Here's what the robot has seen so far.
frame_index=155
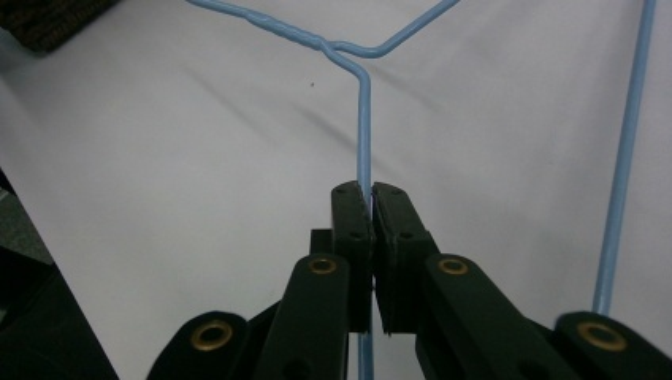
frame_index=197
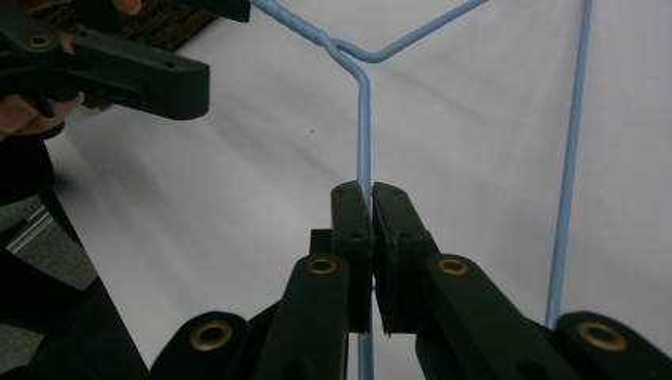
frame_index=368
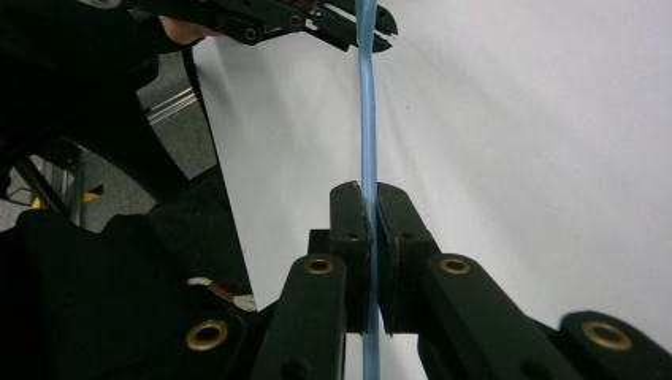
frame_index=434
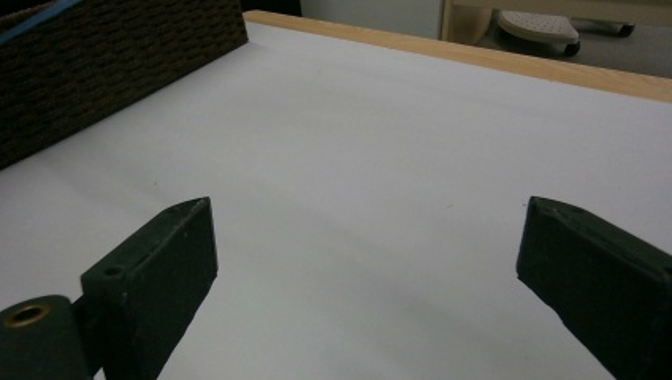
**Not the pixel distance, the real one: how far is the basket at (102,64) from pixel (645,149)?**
About 54.1 cm, straight-line.

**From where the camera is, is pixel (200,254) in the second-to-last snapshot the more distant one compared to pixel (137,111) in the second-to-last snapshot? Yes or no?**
No.

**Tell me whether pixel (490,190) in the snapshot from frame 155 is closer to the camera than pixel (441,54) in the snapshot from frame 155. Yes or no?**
Yes.

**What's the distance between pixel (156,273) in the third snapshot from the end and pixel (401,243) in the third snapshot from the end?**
Estimated: 18.4 cm.

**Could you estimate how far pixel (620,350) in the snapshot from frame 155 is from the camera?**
I'd say 5.1 cm.

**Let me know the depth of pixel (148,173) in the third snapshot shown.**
Pixel (148,173) in the third snapshot shown sits about 54.5 cm away.

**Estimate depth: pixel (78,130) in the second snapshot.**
Close to 28.8 cm.

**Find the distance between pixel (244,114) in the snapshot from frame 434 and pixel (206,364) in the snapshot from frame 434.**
26.8 cm or so.

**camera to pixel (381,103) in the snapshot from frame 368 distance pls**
I'd estimate 28.0 cm.

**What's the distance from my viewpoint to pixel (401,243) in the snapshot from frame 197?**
7.5 cm, roughly.

